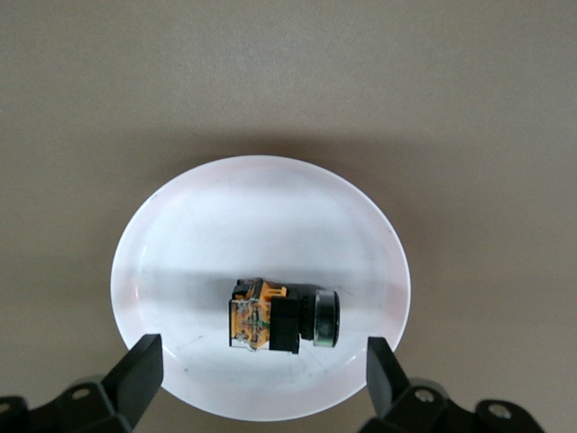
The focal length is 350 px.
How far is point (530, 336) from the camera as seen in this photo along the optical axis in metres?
0.246

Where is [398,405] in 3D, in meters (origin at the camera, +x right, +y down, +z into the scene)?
(0.032, 0.055, 0.101)

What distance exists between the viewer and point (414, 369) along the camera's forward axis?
0.253 meters

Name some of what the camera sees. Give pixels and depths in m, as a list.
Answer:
- orange switch (270, 315): 0.206 m
- pink plate (261, 226): 0.220 m

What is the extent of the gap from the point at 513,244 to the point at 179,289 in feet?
0.727

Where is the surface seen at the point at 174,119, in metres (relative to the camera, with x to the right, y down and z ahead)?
(-0.068, -0.057, 0.202)

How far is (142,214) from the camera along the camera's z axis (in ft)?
0.652

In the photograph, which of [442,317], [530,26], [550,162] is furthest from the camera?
[442,317]

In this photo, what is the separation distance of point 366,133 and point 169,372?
0.205 meters

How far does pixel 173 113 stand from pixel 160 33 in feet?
0.138

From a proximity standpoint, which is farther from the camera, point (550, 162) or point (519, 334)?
point (519, 334)

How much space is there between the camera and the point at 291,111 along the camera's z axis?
0.662 ft

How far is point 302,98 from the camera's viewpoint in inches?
7.86

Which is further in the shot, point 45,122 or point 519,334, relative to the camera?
point 519,334

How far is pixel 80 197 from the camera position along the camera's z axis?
0.706ft

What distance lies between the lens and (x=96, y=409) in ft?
0.327

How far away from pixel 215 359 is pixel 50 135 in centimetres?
18.0

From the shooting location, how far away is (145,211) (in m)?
0.199
